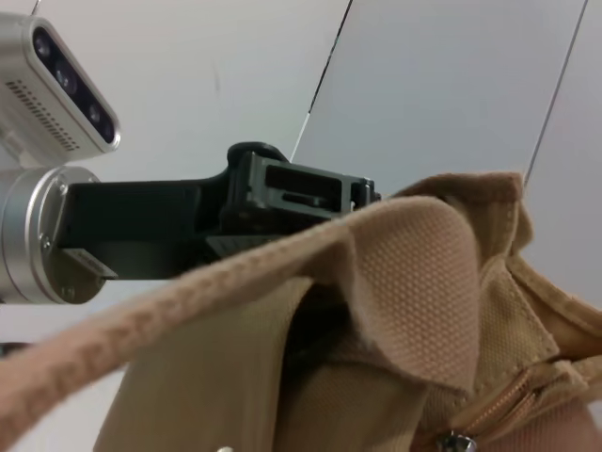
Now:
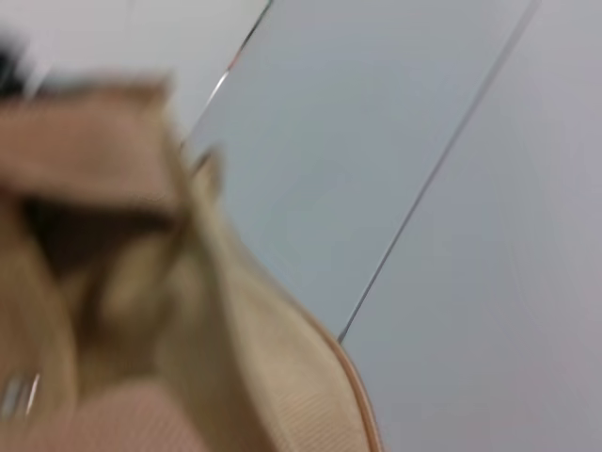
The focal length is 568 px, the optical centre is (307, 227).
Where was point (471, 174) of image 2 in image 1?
[575, 163]
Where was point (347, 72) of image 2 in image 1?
[432, 86]
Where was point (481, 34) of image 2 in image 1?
[559, 31]
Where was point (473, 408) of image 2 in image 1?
out of view
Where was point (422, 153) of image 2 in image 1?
[522, 150]
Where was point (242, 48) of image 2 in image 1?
[323, 81]
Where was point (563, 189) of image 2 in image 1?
out of view
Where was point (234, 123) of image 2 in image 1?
[329, 151]
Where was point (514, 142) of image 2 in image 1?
out of view
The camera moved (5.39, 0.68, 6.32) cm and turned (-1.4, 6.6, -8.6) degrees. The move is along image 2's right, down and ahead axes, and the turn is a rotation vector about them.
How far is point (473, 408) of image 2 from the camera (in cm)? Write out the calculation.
In image 1: out of view, so can't triangulate
Depth by eye ≈ 46.0 cm
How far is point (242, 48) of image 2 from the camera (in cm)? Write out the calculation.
In image 1: (323, 81)
Lens distortion: small
Corrected for the turn = (323, 81) rotated by (1.4, -6.6, 8.6) degrees = (281, 65)
Shift in x = 281 - 242 = 39 px
Pixels from centre = 281 - 307 = -26 px
Depth = (focal length * move right - pixels from centre * move ahead) / shift = (568 * 5.39 - (-26) * 6.32) / 39 = (3061.52 - (-164.32)) / 39 = 3225.84 / 39 = 82.7 cm
